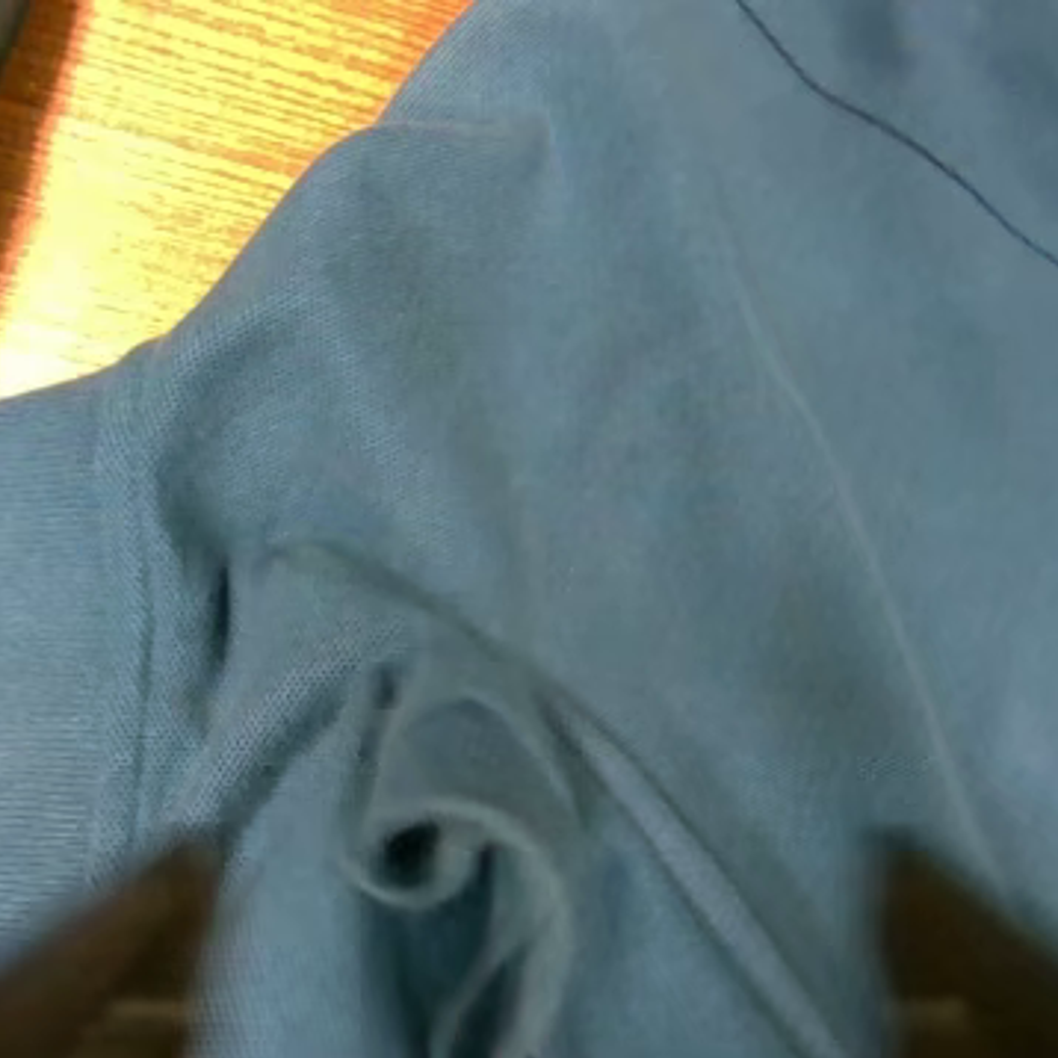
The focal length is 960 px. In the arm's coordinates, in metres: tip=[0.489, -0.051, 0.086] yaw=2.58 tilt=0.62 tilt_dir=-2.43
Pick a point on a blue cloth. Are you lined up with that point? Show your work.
Blue cloth: pixel (790, 459)
Where the gripper would land if it went straight down: (453, 777)
Gap right in the picture: about 0.075 m
Gap up in the picture: about 0.066 m
Picture right, in the arm's axes = (cos(yaw), sin(yaw)) = (cos(2.58), sin(2.58)) = (-0.846, 0.533)
Picture up, in the arm's axes = (-sin(yaw), cos(yaw)) = (-0.533, -0.846)
Move = gap right * picture right + gap up * picture up = 0.075 * (-0.846, 0.533) + 0.066 * (-0.533, -0.846) = (-0.099, -0.016) m
New position = tip + move = (0.489, -0.051) + (-0.099, -0.016) = (0.390, -0.067) m
Distance to move = sqrt((-0.099)^2 + (-0.016)^2) = 0.100 m
Lined up (within 0.02 m)? 0.100 >= 0.02, so no
